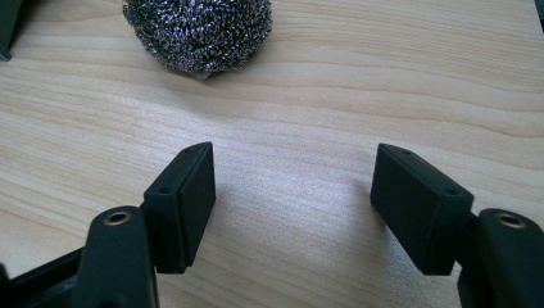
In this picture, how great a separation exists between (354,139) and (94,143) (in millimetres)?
113

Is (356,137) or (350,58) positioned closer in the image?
(356,137)

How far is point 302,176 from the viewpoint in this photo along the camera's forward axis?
0.11m

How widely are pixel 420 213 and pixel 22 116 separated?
0.16 m

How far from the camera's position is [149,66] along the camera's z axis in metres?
0.14

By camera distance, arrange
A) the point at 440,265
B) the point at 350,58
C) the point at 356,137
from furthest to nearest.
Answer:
the point at 350,58 → the point at 356,137 → the point at 440,265

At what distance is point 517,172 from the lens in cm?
11.6

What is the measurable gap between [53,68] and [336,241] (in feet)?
0.52

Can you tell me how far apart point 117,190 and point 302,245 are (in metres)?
0.07

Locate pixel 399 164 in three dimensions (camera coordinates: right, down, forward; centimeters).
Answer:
(3.6, 0.3, 7.9)

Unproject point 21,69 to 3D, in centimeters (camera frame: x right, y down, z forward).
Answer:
(-12.6, -4.2, 13.9)

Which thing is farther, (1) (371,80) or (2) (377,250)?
(1) (371,80)

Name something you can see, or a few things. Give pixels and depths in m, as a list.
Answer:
- steel wool scrubber (198, 32): 0.112 m

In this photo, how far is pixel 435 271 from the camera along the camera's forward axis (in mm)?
70

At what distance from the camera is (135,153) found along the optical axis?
11.8 centimetres

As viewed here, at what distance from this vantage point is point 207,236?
0.10 metres

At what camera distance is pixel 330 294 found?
3.69 inches

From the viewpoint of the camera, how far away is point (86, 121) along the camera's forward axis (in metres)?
0.12
